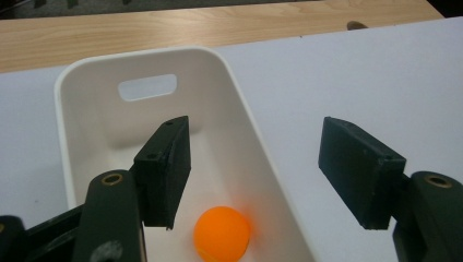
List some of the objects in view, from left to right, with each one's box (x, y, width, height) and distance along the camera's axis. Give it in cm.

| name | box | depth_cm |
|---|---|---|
| white plastic bin | [56, 47, 257, 215] | 18.1 |
| orange ball | [193, 206, 57, 56] | 17.3 |

